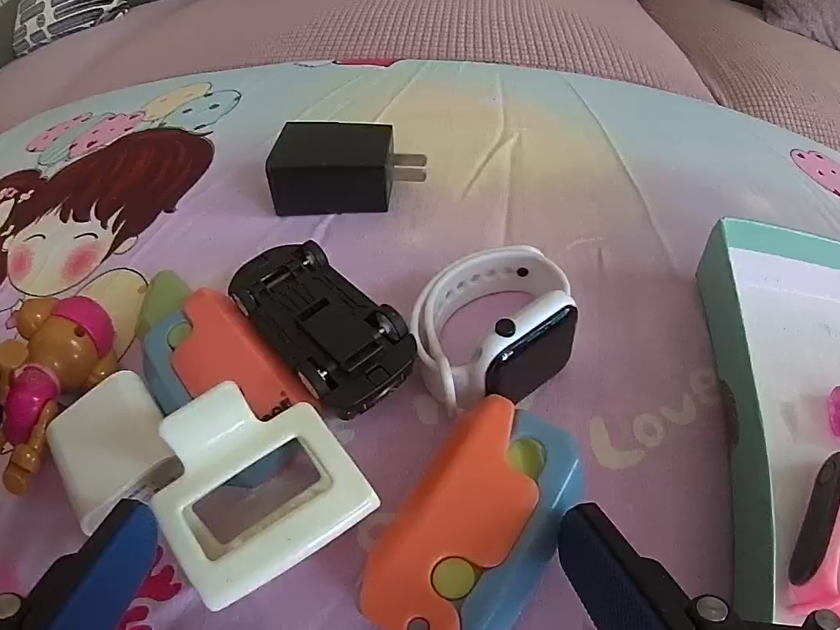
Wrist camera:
> If I put my fingers on the right side of the toy dog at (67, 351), from the camera's view, are they between the toy dog and the black toy car?
Yes
> To tow the toy dog farther from the white watch, which way should the robot drag it, left or right?
Left
> After swapping the positions of the black toy car and the white watch in an editor, which side of the black toy car is the white watch on, left or right?
Left
